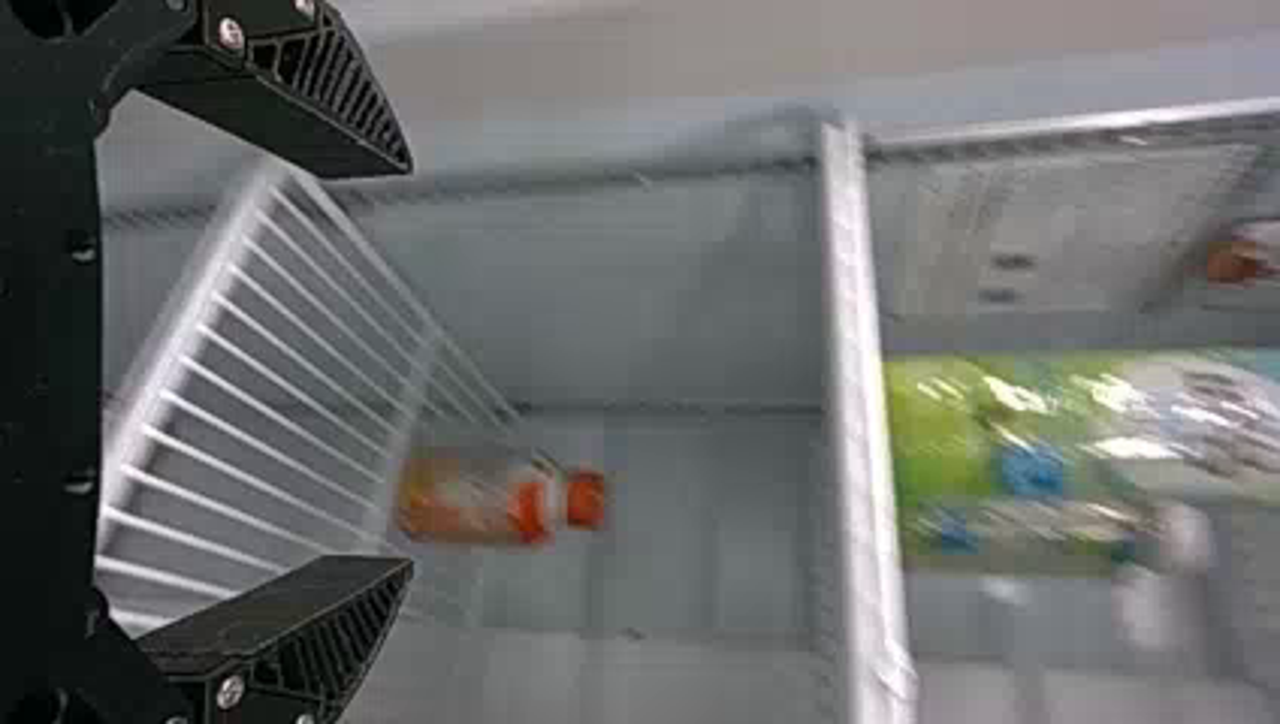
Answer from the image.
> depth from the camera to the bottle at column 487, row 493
40.4 centimeters.
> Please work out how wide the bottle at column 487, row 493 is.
6.0 centimeters.
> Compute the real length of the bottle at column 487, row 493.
12.9 centimeters.
